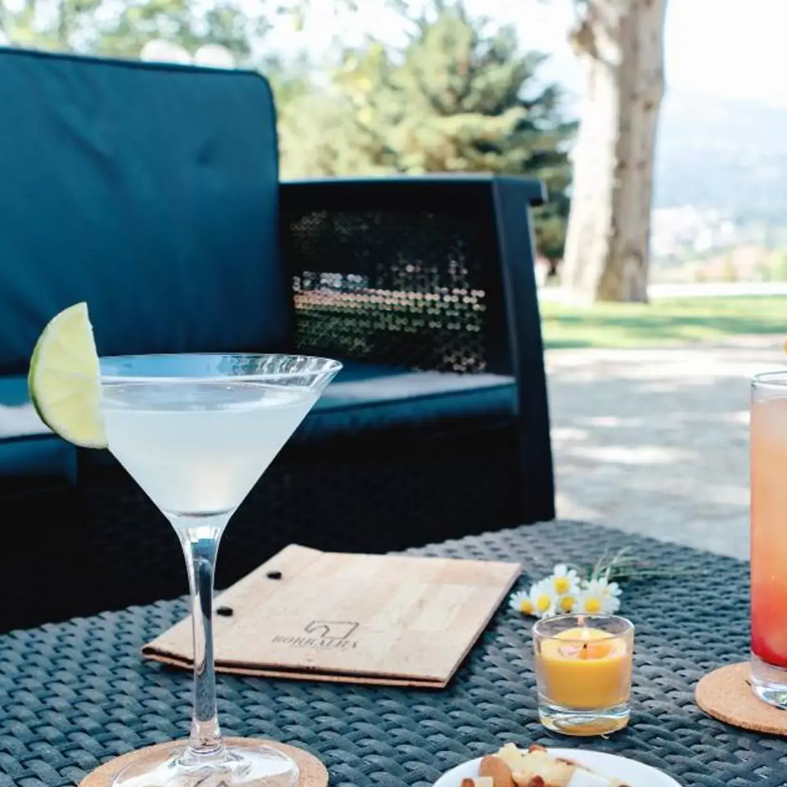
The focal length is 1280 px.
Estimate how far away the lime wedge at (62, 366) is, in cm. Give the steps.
Edges: (78, 303), (93, 449)
Physical span ≈ 8.4 cm
Span in the image = √((93 − 78)² + (449 − 303)²) = 147 px
Depth = focal length × physical span ÷ span in the image = 1280 × 8.4 ÷ 147 = 73.1 cm
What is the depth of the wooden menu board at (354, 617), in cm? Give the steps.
Edges: (143, 655), (520, 567)
Physical span ≈ 32.2 cm
Span in the image = √((520 − 143)² + (655 − 567)²) = 387 px
Depth = focal length × physical span ÷ span in the image = 1280 × 32.2 ÷ 387 = 106.5 cm
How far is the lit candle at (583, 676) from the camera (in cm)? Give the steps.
Edges: (583, 614), (583, 736)
Physical span ≈ 8.1 cm
Span in the image = 736 − 614 = 122 px
Depth = focal length × physical span ÷ span in the image = 1280 × 8.1 ÷ 122 = 85.0 cm
